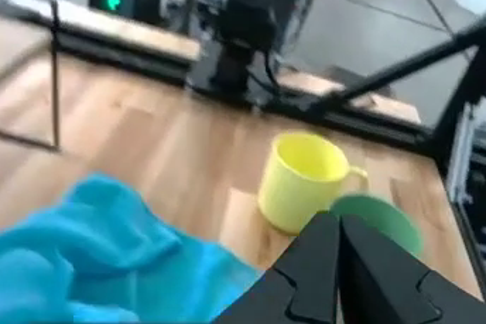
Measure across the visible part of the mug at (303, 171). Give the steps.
Real span ≈ 11.4 cm
Edge pixels: (260, 207), (335, 145)
Apparent span = √((335 - 260)² + (207 - 145)²) = 97 px
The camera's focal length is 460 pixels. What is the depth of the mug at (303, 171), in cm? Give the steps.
Distance = focal length · real span / apparent span = 460 · 11.4 / 97 = 54.1 cm
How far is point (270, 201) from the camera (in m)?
0.526
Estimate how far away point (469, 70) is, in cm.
69.2
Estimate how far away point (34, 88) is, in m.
0.599
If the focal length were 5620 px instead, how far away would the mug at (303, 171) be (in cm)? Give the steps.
Distance = focal length · real span / apparent span = 5620 · 11.4 / 97 = 660.5 cm
